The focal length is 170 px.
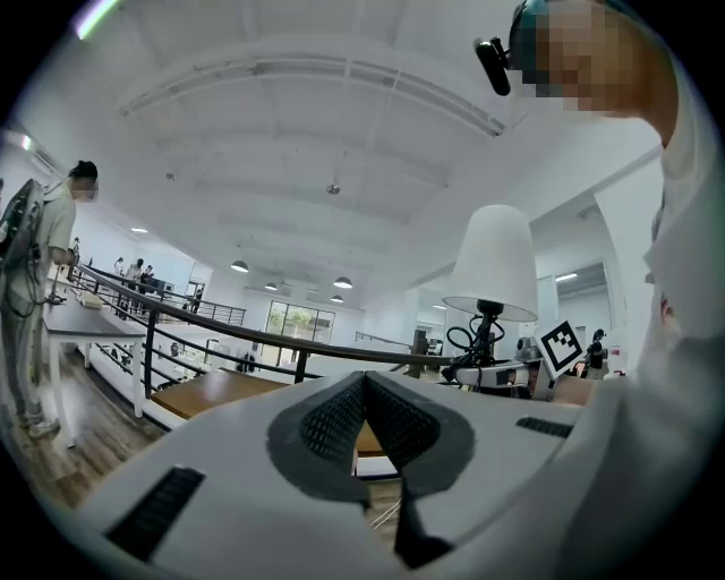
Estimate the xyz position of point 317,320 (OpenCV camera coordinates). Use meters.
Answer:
(-1.773, 1.221, 6.579)

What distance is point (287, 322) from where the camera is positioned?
640.7cm

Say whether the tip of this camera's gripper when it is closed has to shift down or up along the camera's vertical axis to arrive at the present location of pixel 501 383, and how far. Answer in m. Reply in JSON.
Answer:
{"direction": "down", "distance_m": 0.073}

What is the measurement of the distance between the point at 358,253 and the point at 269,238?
8.942 ft

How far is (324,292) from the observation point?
6454 millimetres

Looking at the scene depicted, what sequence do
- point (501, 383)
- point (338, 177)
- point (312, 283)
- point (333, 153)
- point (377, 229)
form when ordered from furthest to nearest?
point (312, 283)
point (377, 229)
point (338, 177)
point (333, 153)
point (501, 383)

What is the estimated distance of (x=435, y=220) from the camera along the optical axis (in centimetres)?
248.9

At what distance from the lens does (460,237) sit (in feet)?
6.204

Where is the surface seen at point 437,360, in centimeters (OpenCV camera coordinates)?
(57.5, 54.9, 119.1)

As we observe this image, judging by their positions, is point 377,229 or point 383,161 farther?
point 377,229

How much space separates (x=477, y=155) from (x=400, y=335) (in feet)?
11.523

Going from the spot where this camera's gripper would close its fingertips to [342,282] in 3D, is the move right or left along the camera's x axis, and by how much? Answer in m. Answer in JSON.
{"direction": "left", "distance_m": 0.524}

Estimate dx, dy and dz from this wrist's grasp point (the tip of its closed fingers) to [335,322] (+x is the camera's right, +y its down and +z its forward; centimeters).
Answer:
(-106.6, 125.9, 654.0)

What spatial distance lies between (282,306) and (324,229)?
393.6cm

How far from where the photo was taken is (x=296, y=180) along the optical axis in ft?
8.890

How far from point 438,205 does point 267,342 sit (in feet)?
9.356

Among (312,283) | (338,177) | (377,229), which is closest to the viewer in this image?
(338,177)

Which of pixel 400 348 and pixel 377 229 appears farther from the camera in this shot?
pixel 377 229

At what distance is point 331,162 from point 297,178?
778 millimetres

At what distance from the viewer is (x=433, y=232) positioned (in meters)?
2.526

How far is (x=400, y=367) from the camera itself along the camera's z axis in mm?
2528

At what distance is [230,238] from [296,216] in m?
2.810

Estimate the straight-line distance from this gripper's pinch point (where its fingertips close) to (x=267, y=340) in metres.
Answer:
1.148

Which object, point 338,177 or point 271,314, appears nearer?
point 338,177

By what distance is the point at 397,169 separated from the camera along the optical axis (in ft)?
7.411

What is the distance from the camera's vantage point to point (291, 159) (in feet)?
7.360

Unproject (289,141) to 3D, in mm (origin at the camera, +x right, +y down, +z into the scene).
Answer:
(-1062, -2159, 1911)
